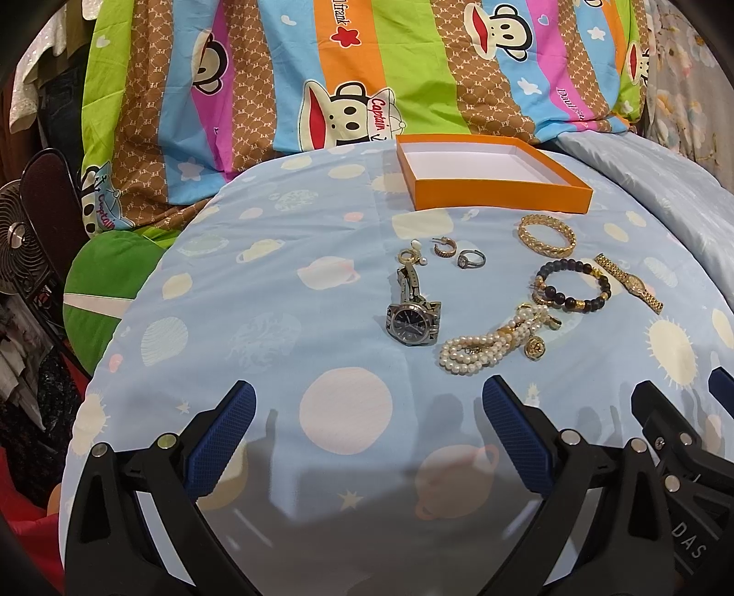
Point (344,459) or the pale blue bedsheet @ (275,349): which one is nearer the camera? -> point (344,459)
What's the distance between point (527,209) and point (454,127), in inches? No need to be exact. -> 15
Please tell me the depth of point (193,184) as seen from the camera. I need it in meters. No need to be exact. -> 0.50
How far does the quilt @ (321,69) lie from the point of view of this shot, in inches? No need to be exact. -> 17
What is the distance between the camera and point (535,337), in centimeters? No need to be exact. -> 14
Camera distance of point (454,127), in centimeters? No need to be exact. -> 49
